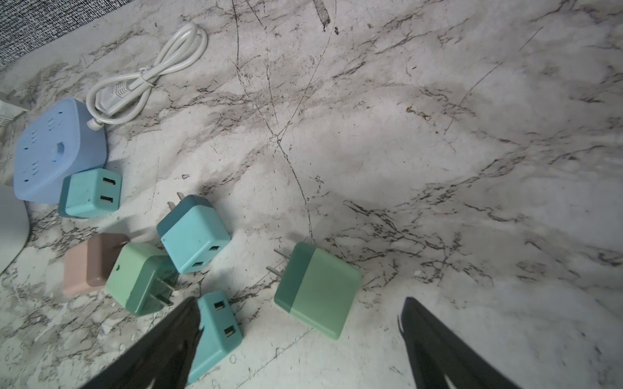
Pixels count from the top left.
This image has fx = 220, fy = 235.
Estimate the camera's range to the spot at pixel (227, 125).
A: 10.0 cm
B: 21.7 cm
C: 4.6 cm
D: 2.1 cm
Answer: B
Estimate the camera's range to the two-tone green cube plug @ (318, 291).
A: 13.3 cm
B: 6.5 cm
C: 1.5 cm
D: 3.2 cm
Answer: A
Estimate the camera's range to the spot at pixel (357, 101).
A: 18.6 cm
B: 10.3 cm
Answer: A
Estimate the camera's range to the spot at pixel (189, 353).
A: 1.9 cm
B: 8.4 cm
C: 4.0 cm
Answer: B
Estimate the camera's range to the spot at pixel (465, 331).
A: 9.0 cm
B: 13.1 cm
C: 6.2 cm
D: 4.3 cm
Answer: B
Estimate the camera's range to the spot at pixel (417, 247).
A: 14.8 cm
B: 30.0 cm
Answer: A
